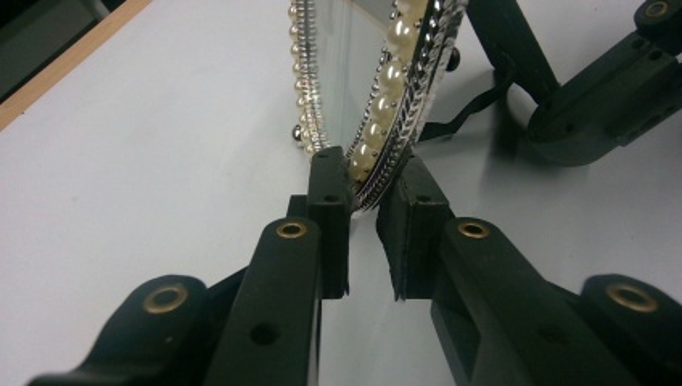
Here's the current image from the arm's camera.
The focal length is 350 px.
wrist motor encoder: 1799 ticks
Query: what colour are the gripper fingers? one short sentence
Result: The gripper fingers are black.
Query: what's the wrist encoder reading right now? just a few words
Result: 1799 ticks
Query: Based on this photo, what's the distance between the spot at (470, 110) and point (192, 166) in cm? No need to be exact.
Result: Around 15 cm.
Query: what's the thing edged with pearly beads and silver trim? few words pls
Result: looks like a decorative mirror
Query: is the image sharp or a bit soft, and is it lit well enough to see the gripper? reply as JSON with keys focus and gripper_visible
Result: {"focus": "a bit soft", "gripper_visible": true}
Query: Under 10 cm from the camera, point (192, 166)?
Result: No.
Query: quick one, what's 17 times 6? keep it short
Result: 102
